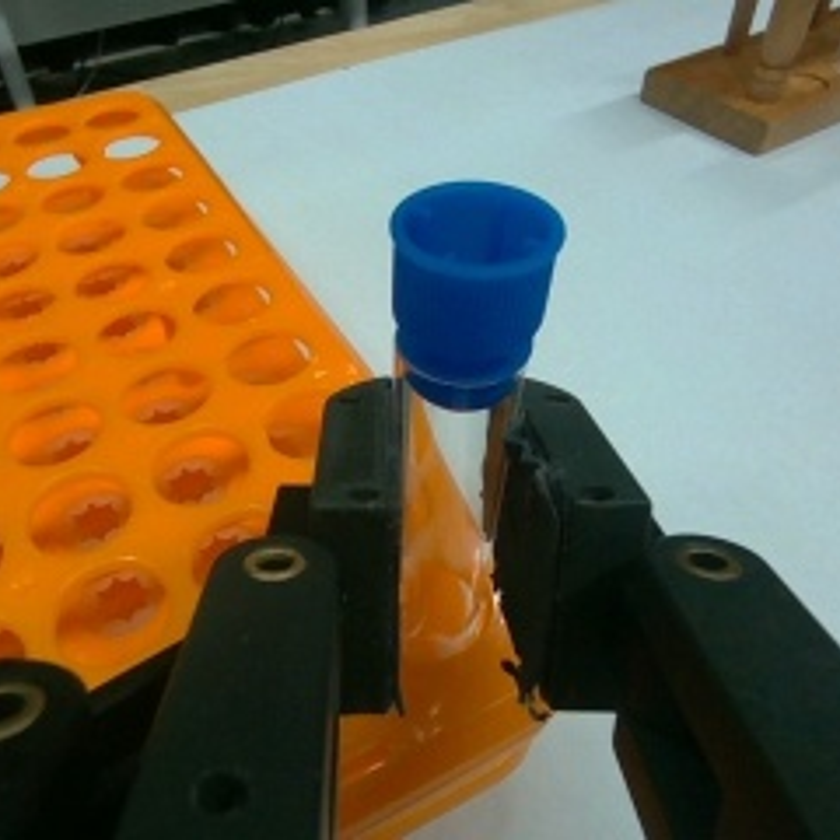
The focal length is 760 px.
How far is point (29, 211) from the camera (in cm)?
20.8
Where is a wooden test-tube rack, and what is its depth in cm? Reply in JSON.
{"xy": [757, 96], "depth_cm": 31.8}
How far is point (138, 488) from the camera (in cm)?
13.9
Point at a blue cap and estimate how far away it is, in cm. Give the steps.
Location: (481, 232)
Endpoints: (479, 183), (479, 407)
Span in pixels = 407 - 183 = 224 px
Actual span ≈ 2.2 cm
Depth = focal length × actual span / span in pixels = 760 × 2.2 / 224 = 7.5 cm
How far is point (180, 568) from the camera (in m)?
0.127
